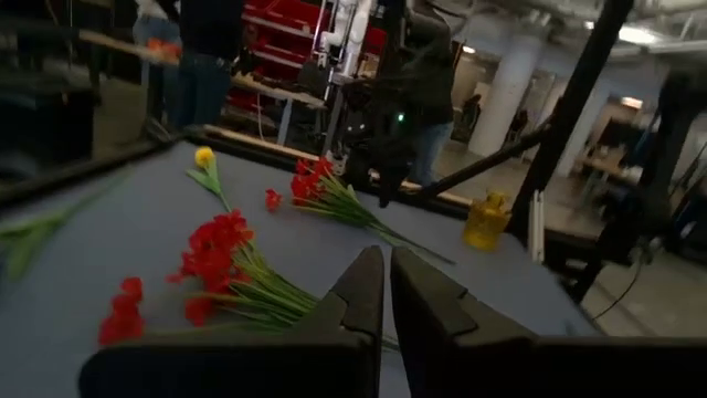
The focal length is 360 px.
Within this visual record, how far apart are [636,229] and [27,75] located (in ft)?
9.422

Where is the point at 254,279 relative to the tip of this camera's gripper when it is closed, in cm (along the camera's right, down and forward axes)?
(-10.7, 5.4, 23.2)

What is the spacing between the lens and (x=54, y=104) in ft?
6.331

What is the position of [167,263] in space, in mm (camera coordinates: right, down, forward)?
(-198, 64, 374)

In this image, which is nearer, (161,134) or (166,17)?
(161,134)

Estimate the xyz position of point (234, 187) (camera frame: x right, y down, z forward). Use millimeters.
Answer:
(-205, -26, 603)

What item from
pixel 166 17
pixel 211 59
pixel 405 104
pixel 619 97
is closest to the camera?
pixel 405 104

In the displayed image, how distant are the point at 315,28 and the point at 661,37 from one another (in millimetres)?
4590

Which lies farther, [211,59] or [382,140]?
[211,59]

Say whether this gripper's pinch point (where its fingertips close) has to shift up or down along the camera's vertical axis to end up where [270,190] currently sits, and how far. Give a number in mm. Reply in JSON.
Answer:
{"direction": "up", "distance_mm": 39}

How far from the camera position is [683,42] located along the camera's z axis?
14.934ft

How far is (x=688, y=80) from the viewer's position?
653 millimetres

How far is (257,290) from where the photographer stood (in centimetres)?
32.9

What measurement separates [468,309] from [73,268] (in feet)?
1.280

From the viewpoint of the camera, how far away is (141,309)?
309mm

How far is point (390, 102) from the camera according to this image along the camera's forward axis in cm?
51.5

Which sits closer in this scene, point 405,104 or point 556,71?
point 405,104

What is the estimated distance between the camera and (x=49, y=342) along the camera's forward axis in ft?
0.847

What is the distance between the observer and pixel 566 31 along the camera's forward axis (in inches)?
189.96

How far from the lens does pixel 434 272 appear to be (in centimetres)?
8.6

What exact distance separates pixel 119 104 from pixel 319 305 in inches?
177.64

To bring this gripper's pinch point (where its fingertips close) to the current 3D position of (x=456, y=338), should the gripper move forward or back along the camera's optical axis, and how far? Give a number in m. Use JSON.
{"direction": "back", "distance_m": 0.052}

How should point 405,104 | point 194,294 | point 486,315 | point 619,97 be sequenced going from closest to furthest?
point 486,315
point 194,294
point 405,104
point 619,97

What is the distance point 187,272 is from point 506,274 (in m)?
0.479

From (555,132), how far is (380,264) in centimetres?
75.2

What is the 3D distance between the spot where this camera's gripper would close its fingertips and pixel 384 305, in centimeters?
31.7

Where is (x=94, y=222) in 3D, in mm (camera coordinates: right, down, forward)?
(-298, 23, 403)
